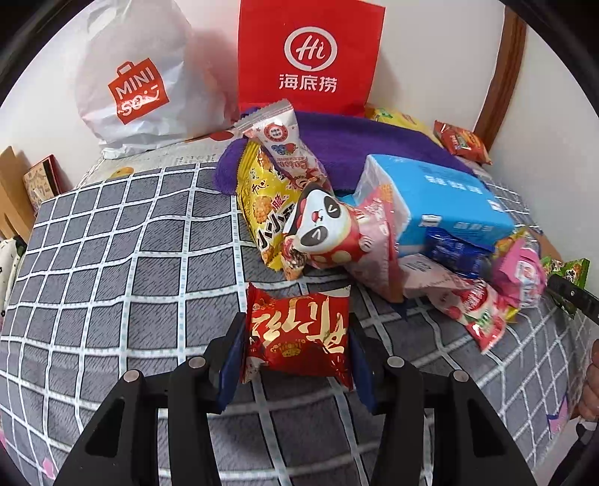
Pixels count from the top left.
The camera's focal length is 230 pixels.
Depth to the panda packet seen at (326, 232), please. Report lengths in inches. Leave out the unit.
4.8

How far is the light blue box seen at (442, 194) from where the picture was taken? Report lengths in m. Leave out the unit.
0.149

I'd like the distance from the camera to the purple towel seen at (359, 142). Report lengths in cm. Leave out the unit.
33.0

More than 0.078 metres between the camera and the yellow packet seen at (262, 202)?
yes

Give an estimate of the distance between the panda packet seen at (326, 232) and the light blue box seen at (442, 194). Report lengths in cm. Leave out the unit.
10.8

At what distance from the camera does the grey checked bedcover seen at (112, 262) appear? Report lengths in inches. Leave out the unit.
5.8

